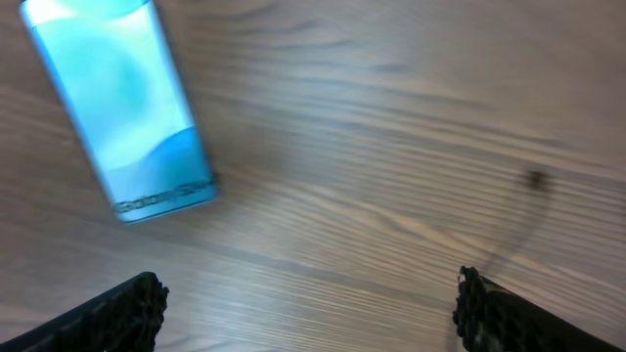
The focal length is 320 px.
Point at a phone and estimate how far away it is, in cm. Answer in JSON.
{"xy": [99, 38], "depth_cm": 20.3}
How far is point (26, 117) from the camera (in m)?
0.214
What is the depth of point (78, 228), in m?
0.239
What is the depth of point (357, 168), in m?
0.274
